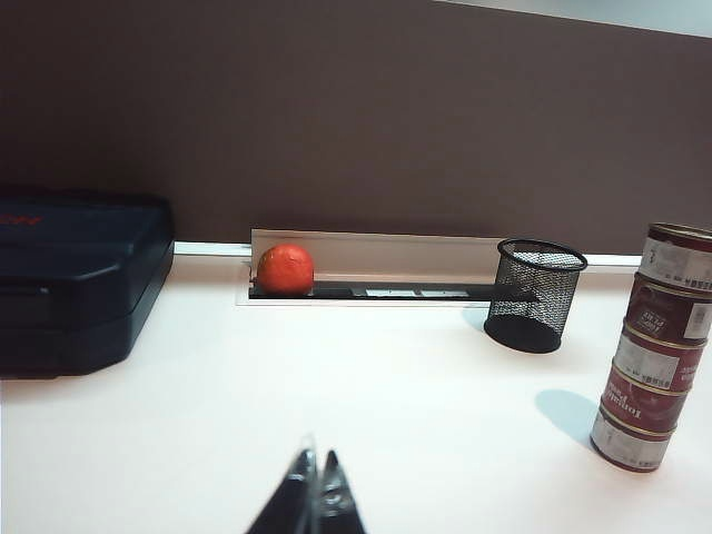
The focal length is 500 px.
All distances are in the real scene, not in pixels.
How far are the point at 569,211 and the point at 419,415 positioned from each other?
1.579 ft

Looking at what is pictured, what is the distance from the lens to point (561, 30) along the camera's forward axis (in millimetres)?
652

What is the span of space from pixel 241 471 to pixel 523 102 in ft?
1.892

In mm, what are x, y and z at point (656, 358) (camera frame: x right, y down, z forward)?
(201, 62, 350)

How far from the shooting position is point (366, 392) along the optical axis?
43.9 cm

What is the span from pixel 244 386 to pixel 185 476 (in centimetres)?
10.5

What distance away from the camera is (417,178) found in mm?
700

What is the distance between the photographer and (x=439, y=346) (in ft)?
1.726

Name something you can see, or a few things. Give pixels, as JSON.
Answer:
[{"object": "black mesh cup", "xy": [534, 294]}]

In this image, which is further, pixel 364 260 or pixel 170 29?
pixel 364 260

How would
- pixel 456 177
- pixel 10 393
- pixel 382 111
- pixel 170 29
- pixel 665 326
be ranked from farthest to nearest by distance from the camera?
pixel 456 177
pixel 382 111
pixel 170 29
pixel 10 393
pixel 665 326

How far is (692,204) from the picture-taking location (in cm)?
79.5

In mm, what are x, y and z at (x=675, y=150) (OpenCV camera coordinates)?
(459, -174, 751)

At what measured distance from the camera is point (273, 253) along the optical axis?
0.607 m

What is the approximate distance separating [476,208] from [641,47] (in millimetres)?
300

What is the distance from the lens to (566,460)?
384 millimetres

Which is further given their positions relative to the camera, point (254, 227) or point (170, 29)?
point (254, 227)

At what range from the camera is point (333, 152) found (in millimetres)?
667
